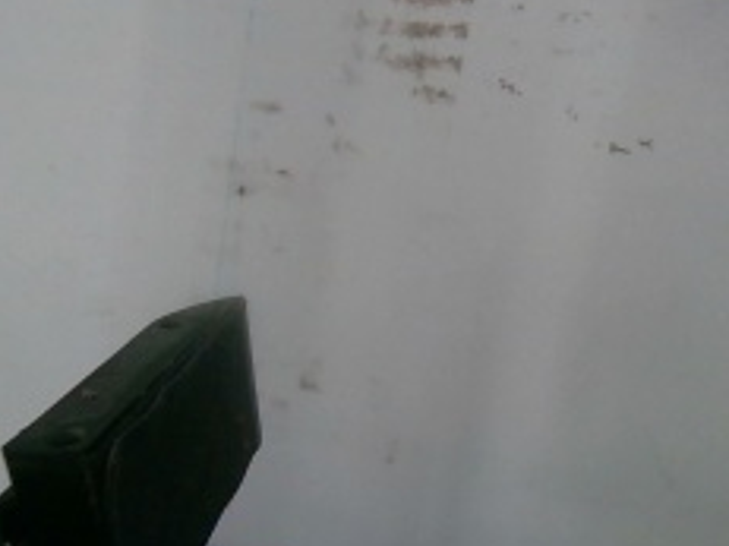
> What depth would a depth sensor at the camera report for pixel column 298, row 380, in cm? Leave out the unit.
27
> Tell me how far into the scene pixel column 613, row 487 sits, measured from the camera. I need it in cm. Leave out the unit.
25
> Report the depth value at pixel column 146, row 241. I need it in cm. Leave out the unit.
27
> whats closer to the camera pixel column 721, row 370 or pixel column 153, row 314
pixel column 721, row 370
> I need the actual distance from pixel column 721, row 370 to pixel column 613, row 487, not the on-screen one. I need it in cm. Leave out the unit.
6
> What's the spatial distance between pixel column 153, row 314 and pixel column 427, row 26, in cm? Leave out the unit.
15
